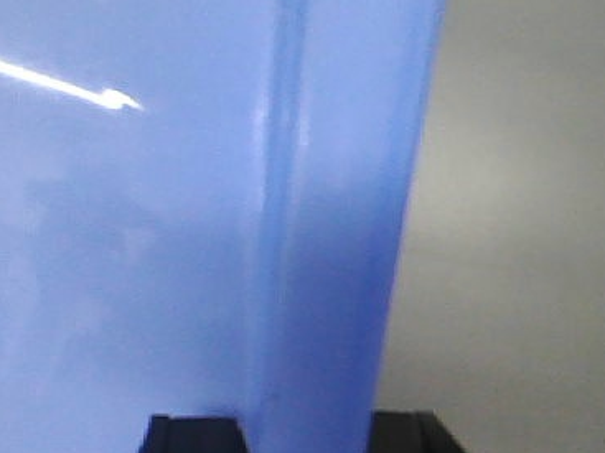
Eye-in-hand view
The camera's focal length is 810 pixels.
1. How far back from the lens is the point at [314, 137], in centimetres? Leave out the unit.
11.3
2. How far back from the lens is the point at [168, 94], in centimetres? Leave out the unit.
13.5
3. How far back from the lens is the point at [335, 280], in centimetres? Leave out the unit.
10.4
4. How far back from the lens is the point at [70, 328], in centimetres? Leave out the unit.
14.1
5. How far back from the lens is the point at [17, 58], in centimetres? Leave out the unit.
13.5
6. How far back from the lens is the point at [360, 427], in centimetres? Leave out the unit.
9.7
